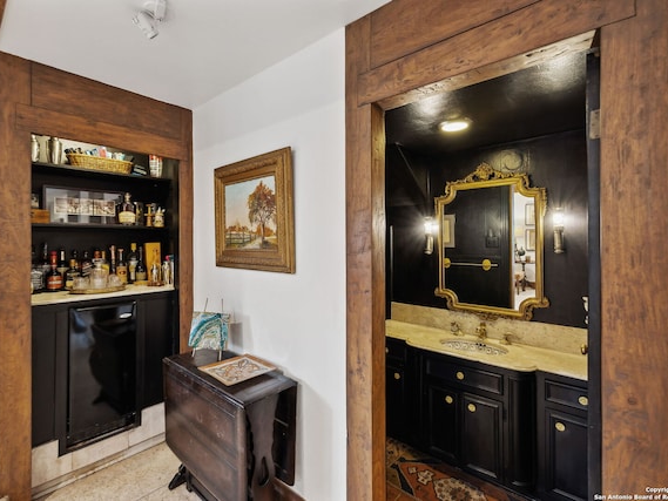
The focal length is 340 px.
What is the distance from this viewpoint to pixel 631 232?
40.5 inches

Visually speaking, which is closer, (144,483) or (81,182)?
(144,483)

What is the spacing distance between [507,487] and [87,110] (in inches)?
142

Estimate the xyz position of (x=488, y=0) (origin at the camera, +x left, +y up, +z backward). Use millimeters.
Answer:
(-566, 918, -1284)

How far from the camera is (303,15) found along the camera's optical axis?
1.58m

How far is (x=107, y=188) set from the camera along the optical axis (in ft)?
8.76

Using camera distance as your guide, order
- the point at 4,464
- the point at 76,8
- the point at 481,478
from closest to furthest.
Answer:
the point at 76,8 < the point at 4,464 < the point at 481,478

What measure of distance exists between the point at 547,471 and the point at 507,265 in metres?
1.32

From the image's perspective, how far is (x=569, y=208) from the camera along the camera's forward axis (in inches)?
94.7

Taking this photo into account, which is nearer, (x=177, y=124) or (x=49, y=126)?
(x=49, y=126)

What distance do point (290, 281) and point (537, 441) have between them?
5.90 feet

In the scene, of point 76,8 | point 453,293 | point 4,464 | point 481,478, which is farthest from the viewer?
point 453,293

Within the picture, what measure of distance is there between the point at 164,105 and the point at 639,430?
10.2ft

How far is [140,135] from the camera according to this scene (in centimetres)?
241

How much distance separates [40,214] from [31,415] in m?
1.28

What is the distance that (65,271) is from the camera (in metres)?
2.46

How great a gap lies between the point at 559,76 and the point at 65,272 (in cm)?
331

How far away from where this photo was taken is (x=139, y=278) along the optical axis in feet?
8.99

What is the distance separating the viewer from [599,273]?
42.9 inches

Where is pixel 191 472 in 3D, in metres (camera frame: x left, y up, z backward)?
(0.81, -1.25, -1.90)

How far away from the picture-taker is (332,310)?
5.76 ft

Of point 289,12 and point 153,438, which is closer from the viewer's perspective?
point 289,12

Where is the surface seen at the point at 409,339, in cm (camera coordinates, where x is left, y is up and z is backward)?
(-58, -69, -269)
